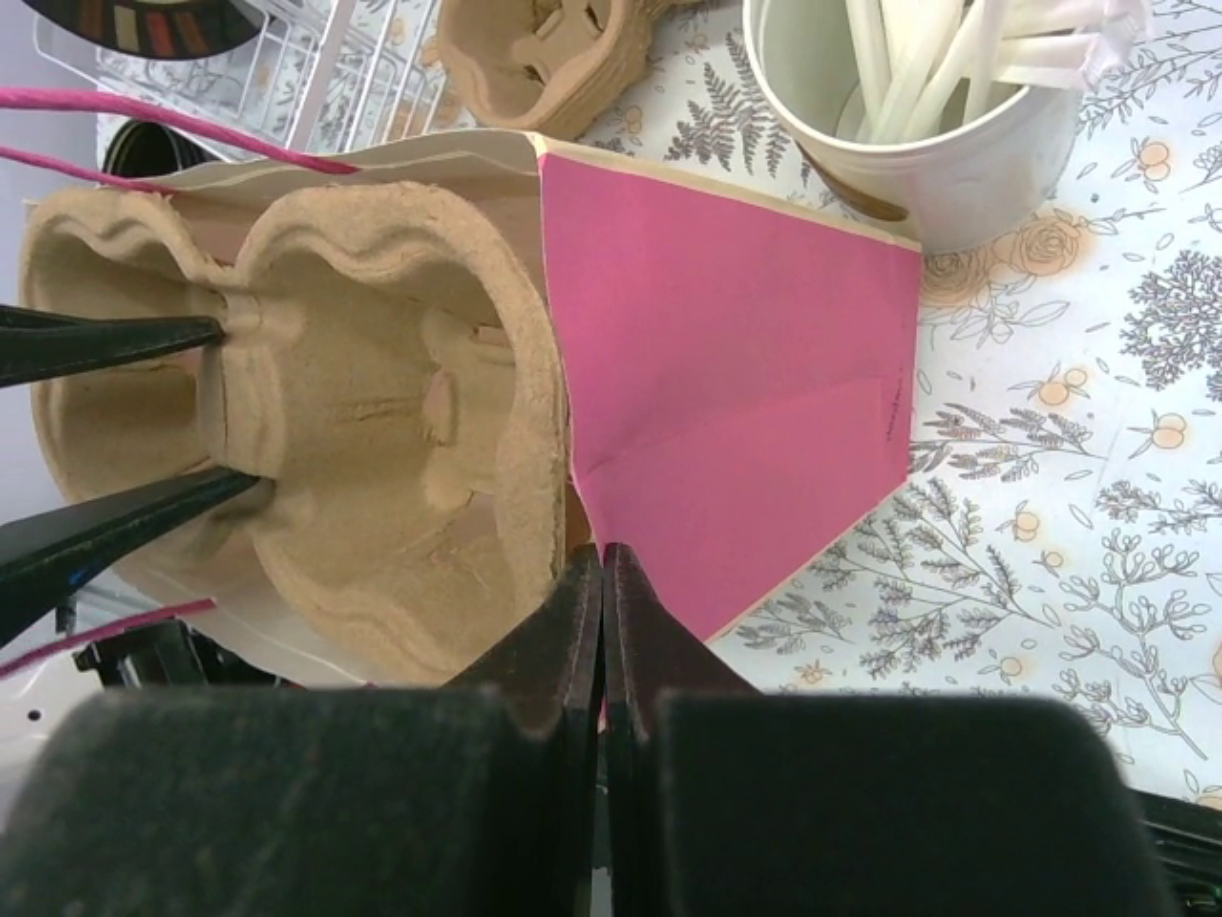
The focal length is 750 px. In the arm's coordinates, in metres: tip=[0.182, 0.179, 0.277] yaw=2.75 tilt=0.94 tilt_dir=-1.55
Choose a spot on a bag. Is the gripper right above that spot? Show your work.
Bag: at (694, 472)
Spot straight below the gripper: (863, 488)
Gap right in the picture ≈ 0.007 m (as if seen from straight overhead; perspective puts the point's pixel left of the landing spot)
Gap up in the picture ≈ 0.017 m
Picture right, in the arm's axes = (cos(yaw), sin(yaw)) = (cos(2.75), sin(2.75)) = (-0.924, 0.382)
Picture up, in the arm's axes = (-sin(yaw), cos(yaw)) = (-0.382, -0.924)
Move = gap right × picture right + gap up × picture up = 0.007 × (-0.924, 0.382) + 0.017 × (-0.382, -0.924) = (-0.013, -0.013) m
New position = tip + move = (0.182, 0.179) + (-0.013, -0.013) = (0.169, 0.166) m
Length of the move = √((-0.013)² + (-0.013)²) = 0.018 m
Lined up (within 0.02 m)? 0.018 < 0.02, so yes
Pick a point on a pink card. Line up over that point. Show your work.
Pink card: at (736, 335)
Spot straight below the gripper: (863, 488)
Gap right in the picture ≈ 0.012 m (as if seen from straight overhead; perspective puts the point's pixel left of the landing spot)
Gap up in the picture ≈ 0.049 m
Picture right, in the arm's axes = (cos(yaw), sin(yaw)) = (cos(2.75), sin(2.75)) = (-0.924, 0.382)
Picture up, in the arm's axes = (-sin(yaw), cos(yaw)) = (-0.382, -0.924)
Move = gap right × picture right + gap up × picture up = 0.012 × (-0.924, 0.382) + 0.049 × (-0.382, -0.924) = (-0.030, -0.041) m
New position = tip + move = (0.182, 0.179) + (-0.030, -0.041) = (0.152, 0.138) m
Length of the move = √((-0.030)² + (-0.041)²) = 0.051 m
Already lined up (within 0.02 m)? 0.051 ≥ 0.02, so no
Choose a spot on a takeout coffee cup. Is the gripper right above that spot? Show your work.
Takeout coffee cup: at (957, 190)
Spot straight below the gripper: (863, 488)
Gap right in the picture ≈ 0.050 m
Gap up in the picture ≈ 0.113 m
Picture right, in the arm's axes = (cos(yaw), sin(yaw)) = (cos(2.75), sin(2.75)) = (-0.924, 0.382)
Picture up, in the arm's axes = (-sin(yaw), cos(yaw)) = (-0.382, -0.924)
Move = gap right × picture right + gap up × picture up = 0.050 × (-0.924, 0.382) + 0.113 × (-0.382, -0.924) = (-0.089, -0.085) m
New position = tip + move = (0.182, 0.179) + (-0.089, -0.085) = (0.093, 0.094) m
Length of the move = √((-0.089)² + (-0.085)²) = 0.123 m
Lined up (within 0.02 m)? 0.123 ≥ 0.02, so no
